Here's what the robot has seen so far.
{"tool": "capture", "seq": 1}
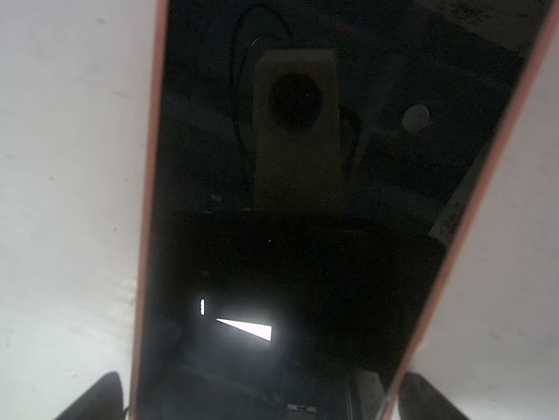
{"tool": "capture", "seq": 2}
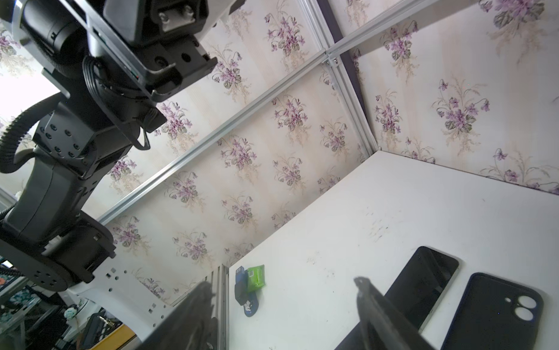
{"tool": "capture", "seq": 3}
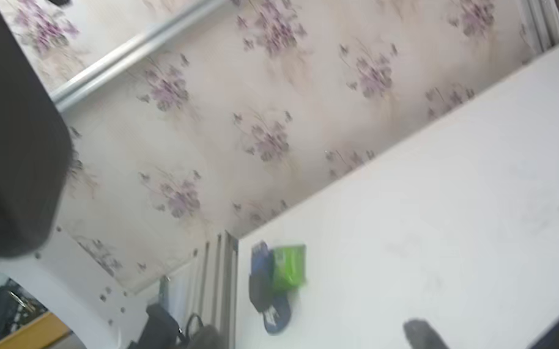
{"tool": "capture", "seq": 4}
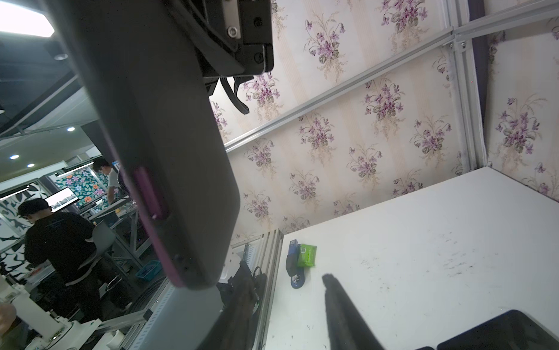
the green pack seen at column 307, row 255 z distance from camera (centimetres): 62.9
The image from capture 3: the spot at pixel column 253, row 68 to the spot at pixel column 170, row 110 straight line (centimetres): 16.9
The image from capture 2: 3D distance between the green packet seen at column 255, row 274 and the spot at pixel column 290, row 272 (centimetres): 11.8
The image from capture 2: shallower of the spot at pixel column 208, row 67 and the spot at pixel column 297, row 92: spot at pixel column 208, row 67
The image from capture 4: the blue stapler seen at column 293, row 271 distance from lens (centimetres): 56.9
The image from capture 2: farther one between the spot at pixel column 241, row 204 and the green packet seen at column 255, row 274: spot at pixel column 241, row 204
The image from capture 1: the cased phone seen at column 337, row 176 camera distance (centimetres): 8.0
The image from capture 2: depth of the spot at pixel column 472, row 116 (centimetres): 45.3
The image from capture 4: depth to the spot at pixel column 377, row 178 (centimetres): 73.0
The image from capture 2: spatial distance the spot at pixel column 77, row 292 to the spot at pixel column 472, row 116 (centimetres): 83.8
